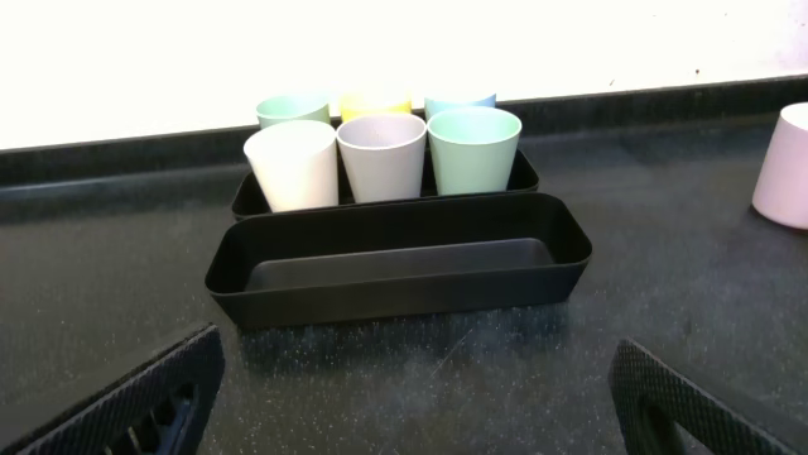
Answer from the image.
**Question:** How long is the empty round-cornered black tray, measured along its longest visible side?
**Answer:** Maybe 0.270 m.

